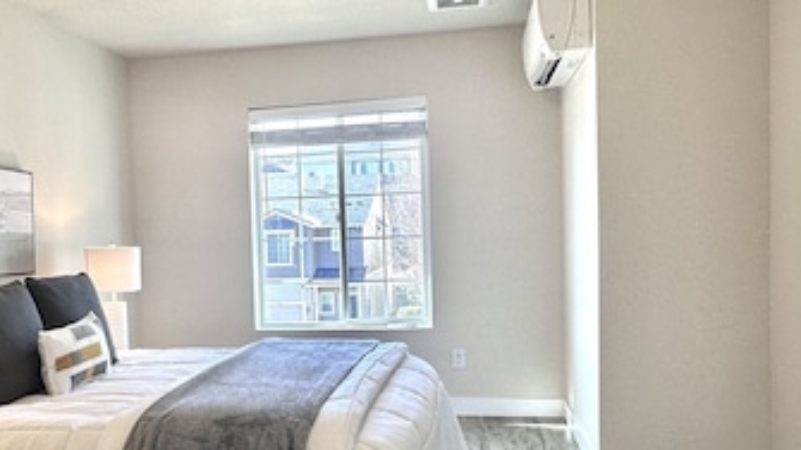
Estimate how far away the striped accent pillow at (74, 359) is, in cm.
264.2
